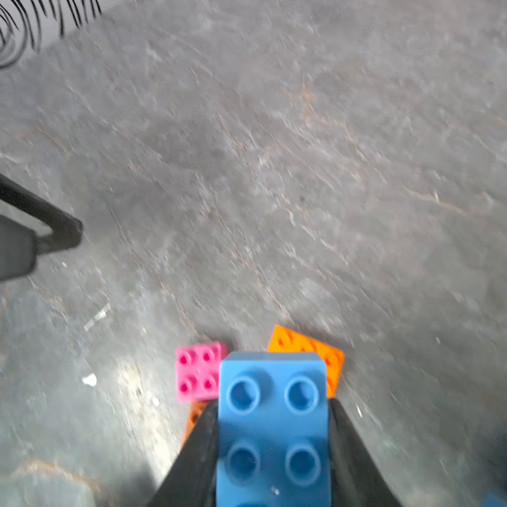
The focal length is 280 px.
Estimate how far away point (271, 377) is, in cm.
8.3
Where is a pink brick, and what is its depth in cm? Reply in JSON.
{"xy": [199, 360], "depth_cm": 19.4}
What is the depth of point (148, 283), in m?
0.236
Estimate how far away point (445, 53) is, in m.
0.276
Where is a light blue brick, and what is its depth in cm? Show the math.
Position in the image: (272, 407)
Opposite edges: (219, 429), (328, 429)
Apparent size = 328 - 219 = 109 px
Real size ≈ 3.1 cm
Distance from the camera = focal length * real size / apparent size = 280 * 3.1 / 109 = 8.0 cm
